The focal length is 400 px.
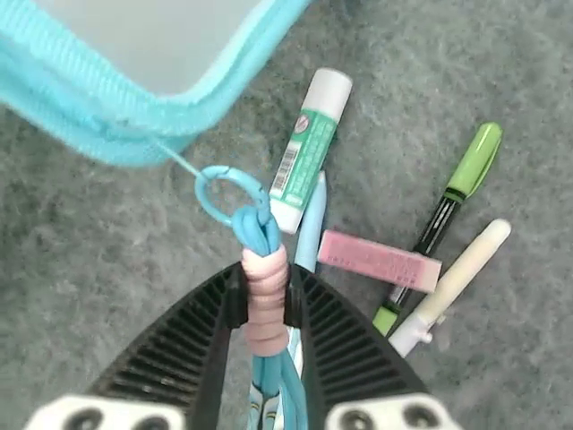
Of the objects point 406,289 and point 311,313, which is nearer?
point 311,313

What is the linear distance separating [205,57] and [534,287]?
0.220 metres

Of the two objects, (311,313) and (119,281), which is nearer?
(311,313)

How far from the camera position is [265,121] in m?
0.209

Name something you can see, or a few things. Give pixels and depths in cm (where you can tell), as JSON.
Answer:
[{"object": "green pen", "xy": [448, 210], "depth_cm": 21.5}, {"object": "white pen", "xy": [451, 283], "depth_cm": 21.5}, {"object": "light blue pen", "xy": [312, 224], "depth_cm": 20.4}, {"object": "glue stick", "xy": [304, 142], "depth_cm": 19.5}, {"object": "pink eraser", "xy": [378, 260], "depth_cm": 20.0}, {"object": "teal ring", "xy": [230, 193]}]

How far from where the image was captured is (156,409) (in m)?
0.074

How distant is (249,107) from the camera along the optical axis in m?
0.208

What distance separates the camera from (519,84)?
0.228 meters

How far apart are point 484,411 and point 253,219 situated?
189 mm

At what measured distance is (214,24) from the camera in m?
0.205

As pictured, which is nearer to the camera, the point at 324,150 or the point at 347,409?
the point at 347,409

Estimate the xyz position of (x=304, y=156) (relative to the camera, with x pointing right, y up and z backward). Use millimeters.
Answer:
(5, 29, -195)

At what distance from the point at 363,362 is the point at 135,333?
15.1cm

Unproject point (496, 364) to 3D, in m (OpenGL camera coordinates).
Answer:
(0.113, -0.084, -0.228)

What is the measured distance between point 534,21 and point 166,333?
10.01 inches

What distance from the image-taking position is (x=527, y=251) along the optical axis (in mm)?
230

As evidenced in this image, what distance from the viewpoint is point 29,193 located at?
0.197 metres

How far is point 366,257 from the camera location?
201 millimetres
